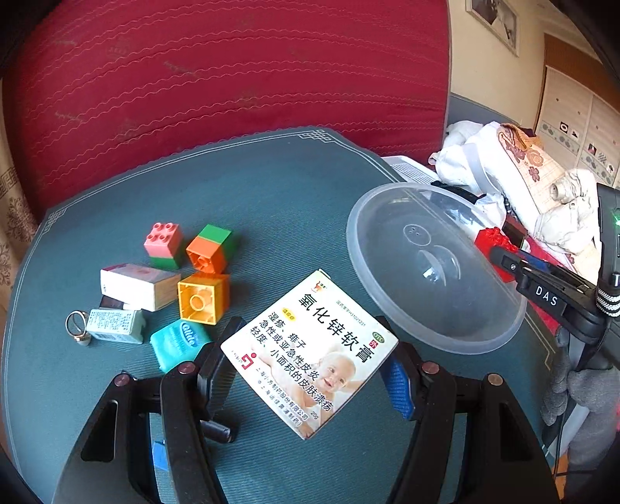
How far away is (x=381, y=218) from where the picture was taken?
0.922 ft

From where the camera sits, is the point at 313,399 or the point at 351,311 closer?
the point at 313,399

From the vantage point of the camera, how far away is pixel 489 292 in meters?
0.222

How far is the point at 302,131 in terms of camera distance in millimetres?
536

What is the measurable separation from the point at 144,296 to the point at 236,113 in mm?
529

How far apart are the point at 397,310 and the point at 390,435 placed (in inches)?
4.09

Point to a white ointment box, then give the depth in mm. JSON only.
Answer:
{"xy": [310, 353], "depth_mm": 79}

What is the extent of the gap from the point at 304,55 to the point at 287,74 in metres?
0.080

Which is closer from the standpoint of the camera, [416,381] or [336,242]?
[416,381]

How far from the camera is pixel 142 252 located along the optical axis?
0.253 metres

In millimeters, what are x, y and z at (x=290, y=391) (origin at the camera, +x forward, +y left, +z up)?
(71, 5, -44)

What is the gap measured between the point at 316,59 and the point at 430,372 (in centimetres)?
74.1

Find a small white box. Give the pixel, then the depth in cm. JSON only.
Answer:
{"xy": [135, 284], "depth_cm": 17.2}

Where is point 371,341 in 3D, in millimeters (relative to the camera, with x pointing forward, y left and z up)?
(83, -24, -31)

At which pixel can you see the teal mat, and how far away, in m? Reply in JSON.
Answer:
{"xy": [251, 201], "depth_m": 0.324}

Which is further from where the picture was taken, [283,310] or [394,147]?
[394,147]

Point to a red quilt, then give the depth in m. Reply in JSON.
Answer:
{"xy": [233, 77], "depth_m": 0.446}

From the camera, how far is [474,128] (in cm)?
92.1

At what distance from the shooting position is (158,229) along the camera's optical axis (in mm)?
223

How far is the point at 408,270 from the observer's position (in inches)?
9.61

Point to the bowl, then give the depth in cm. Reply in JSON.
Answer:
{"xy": [391, 264], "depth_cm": 24.9}

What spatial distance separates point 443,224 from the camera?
0.296m

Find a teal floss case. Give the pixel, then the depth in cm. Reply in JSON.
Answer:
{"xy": [179, 342], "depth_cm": 16.9}
